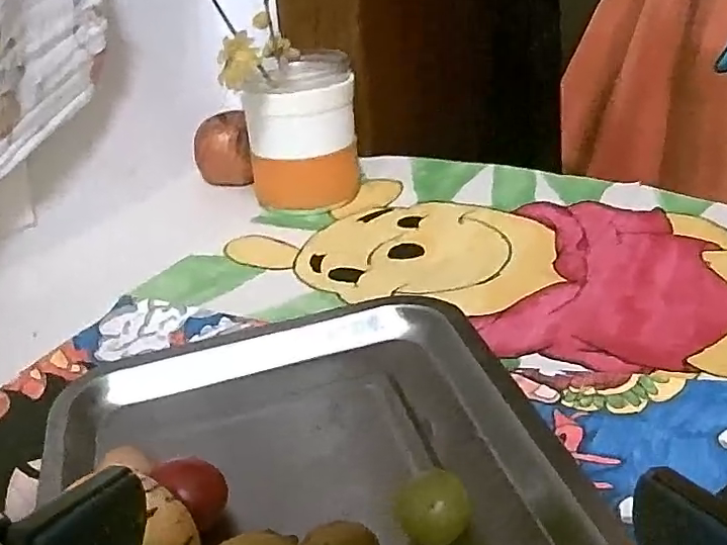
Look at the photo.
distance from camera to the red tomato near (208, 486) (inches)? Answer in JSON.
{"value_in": 10.6}
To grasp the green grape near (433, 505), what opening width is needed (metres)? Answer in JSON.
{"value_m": 0.025}
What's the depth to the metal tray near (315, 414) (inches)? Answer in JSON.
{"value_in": 13.2}
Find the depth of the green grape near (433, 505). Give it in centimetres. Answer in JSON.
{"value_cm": 25.5}
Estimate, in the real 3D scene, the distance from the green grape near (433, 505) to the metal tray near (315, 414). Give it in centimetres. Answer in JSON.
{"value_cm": 9.5}
